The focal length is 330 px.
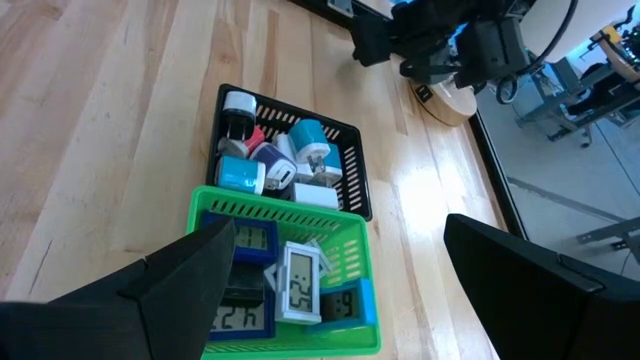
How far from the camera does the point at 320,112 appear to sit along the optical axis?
0.43 meters

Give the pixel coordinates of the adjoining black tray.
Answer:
(344, 135)

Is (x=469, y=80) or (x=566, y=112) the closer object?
(x=469, y=80)

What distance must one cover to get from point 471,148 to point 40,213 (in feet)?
1.97

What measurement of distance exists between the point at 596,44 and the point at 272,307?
3681mm

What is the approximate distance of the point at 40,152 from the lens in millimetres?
244

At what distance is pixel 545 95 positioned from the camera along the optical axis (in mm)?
3085

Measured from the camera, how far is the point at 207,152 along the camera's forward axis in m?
0.32

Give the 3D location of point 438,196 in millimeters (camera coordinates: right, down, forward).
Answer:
(173, 26, 470)

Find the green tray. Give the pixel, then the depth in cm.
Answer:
(290, 216), 27.6 cm

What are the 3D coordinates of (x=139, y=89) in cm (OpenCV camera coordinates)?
(-17.1, -8.5, 31.0)

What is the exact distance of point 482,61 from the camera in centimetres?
36.7

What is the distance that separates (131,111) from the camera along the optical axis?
0.971 ft

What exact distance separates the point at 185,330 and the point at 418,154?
0.46m

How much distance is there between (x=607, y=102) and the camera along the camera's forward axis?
2903 millimetres

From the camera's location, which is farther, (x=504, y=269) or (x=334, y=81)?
(x=334, y=81)

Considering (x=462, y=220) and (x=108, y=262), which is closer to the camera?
(x=462, y=220)

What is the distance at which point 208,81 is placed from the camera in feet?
1.17

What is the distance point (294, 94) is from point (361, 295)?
0.27 meters
